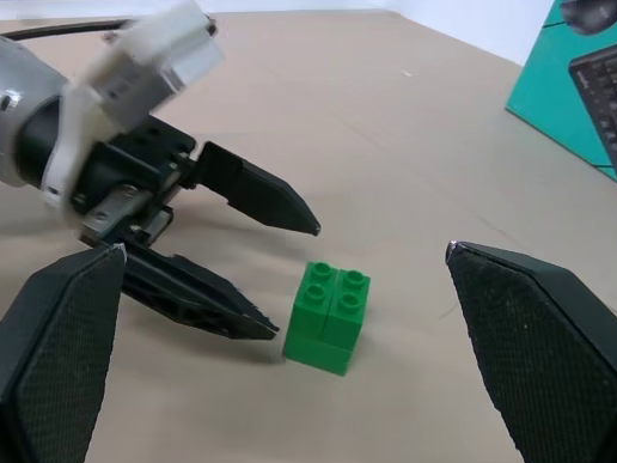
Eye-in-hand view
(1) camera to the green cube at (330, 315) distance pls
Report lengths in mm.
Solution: 195 mm.
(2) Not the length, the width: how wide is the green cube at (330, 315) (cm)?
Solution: 2.9 cm.
